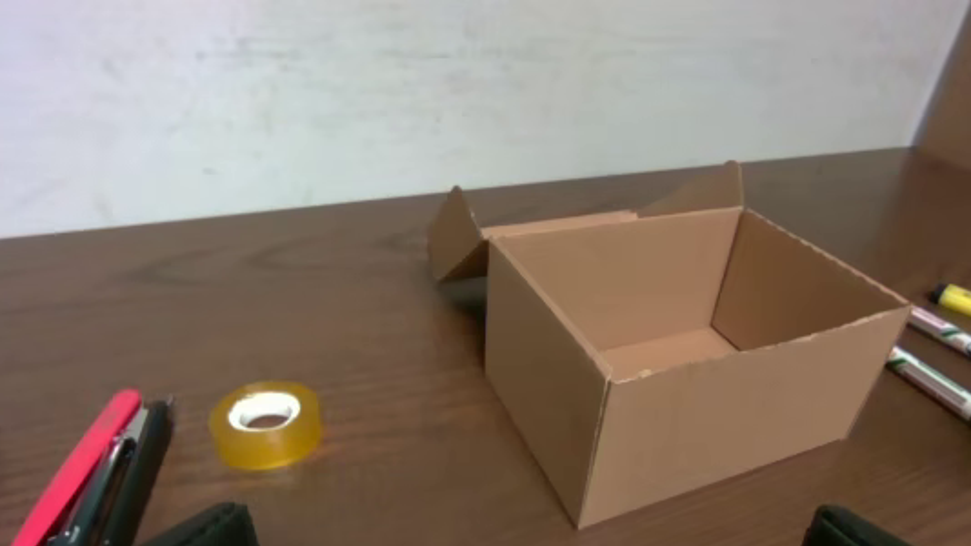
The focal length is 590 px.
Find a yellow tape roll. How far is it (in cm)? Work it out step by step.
Position in the image: (255, 448)
Edges: (212, 430), (318, 420)
Span in the image = √((318 - 212)² + (430 - 420)²) = 106 px
Physical span ≈ 5.4 cm
Distance from the camera = focal length × physical span / span in the image = 590 × 5.4 / 106 = 30.1 cm
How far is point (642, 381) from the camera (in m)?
0.24
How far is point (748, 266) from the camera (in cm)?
40.7
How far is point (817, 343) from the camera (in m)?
0.28
